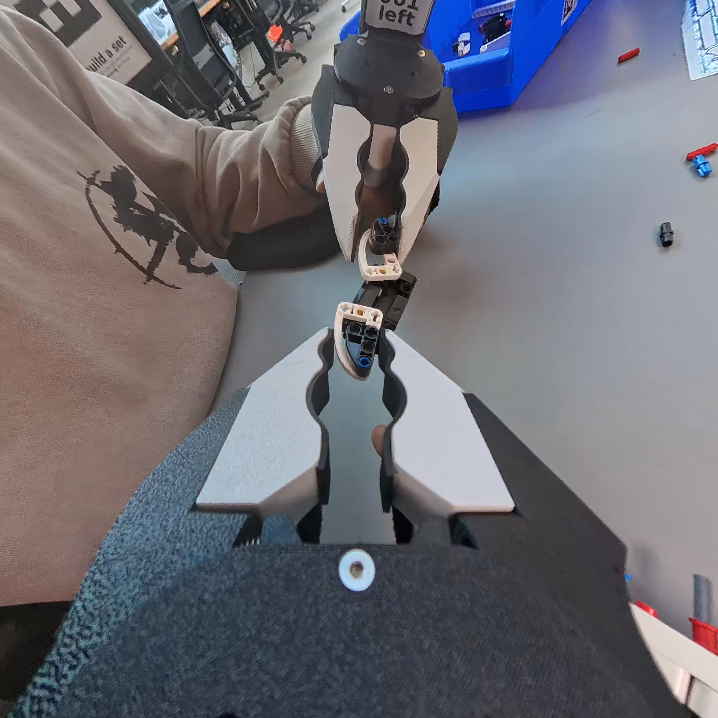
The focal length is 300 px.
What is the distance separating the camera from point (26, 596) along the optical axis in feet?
0.54

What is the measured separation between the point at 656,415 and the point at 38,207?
391 mm

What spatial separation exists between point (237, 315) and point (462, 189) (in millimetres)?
263

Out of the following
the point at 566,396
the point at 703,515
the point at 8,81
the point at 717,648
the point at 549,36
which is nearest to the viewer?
the point at 717,648

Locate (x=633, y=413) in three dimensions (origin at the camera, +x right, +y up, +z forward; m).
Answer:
(0.136, -0.027, 0.150)

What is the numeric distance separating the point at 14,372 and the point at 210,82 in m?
3.63

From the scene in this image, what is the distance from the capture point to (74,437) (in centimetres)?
19.8

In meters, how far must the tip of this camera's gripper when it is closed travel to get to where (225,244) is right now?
0.34

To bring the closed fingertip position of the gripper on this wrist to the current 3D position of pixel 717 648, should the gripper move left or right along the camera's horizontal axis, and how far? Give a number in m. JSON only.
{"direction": "right", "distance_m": 0.116}

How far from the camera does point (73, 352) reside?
208 millimetres

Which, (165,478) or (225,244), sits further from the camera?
(225,244)

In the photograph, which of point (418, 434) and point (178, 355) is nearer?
point (418, 434)

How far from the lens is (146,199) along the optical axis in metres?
0.28

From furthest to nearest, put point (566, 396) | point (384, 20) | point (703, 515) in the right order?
point (384, 20) → point (566, 396) → point (703, 515)

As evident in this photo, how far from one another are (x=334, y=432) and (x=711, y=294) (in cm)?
22.9

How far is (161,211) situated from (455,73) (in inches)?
12.86

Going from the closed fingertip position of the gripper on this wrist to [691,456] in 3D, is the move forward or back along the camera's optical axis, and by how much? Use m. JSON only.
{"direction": "back", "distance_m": 0.019}

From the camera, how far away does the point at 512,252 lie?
22.8 cm

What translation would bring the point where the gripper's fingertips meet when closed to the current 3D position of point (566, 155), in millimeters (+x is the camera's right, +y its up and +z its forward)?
(174, 157, 101)

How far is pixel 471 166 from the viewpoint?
298 millimetres

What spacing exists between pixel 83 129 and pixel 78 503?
0.29 m

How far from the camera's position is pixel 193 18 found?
8.012 feet

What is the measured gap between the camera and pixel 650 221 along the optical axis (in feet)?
0.64

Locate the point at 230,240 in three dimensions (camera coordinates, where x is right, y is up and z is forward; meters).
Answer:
(-0.170, 0.157, 0.400)

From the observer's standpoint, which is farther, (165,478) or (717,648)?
(717,648)

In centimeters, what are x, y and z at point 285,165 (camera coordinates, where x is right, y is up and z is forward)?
(-7.4, 19.5, 30.3)

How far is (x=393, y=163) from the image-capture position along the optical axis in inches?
8.17
